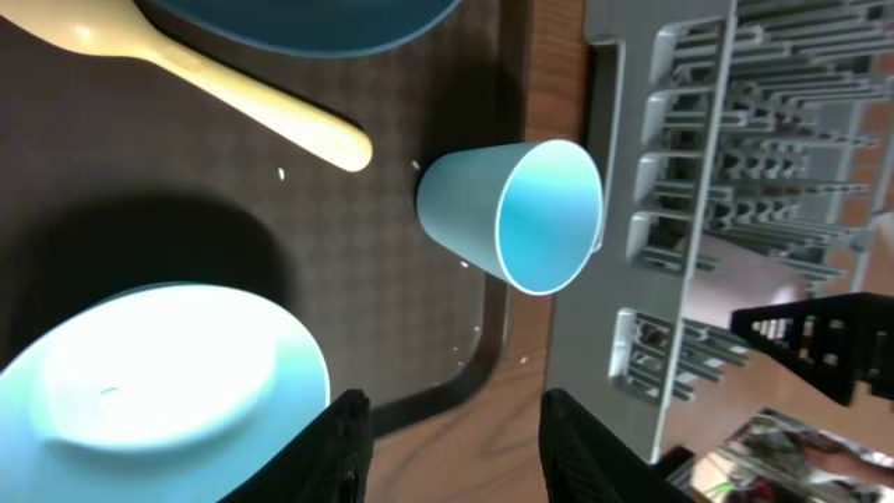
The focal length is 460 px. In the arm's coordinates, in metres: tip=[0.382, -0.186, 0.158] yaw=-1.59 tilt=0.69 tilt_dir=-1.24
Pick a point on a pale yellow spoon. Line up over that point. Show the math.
Pale yellow spoon: pixel (94, 27)
Going straight down, the gripper lands at: (244, 258)
Gap right in the picture ≈ -0.045 m
Gap up in the picture ≈ 0.096 m
Picture right, in the arm's axes = (cos(yaw), sin(yaw)) = (cos(-1.59), sin(-1.59)) = (-0.019, -1.000)
Picture up, in the arm's axes = (-sin(yaw), cos(yaw)) = (1.000, -0.019)
Move = gap right × picture right + gap up × picture up = -0.045 × (-0.019, -1.000) + 0.096 × (1.000, -0.019) = (0.097, 0.043) m
New position = tip + move = (0.382, -0.186) + (0.097, 0.043) = (0.479, -0.143) m
Length of the move = √(0.097² + 0.043²) = 0.106 m
Lined up already (within 0.02 m)? 0.106 ≥ 0.02, so no
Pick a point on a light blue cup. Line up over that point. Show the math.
Light blue cup: pixel (538, 231)
Going straight down, the gripper lands at: (244, 258)
Gap right in the picture ≈ 0.148 m
Gap up in the picture ≈ 0.006 m
Picture right, in the arm's axes = (cos(yaw), sin(yaw)) = (cos(-1.59), sin(-1.59)) = (-0.019, -1.000)
Picture up, in the arm's axes = (-sin(yaw), cos(yaw)) = (1.000, -0.019)
Move = gap right × picture right + gap up × picture up = 0.148 × (-0.019, -1.000) + 0.006 × (1.000, -0.019) = (0.003, -0.148) m
New position = tip + move = (0.382, -0.186) + (0.003, -0.148) = (0.385, -0.334) m
Length of the move = √(0.003² + (-0.148)²) = 0.148 m
Lined up already (within 0.02 m)? 0.148 ≥ 0.02, so no
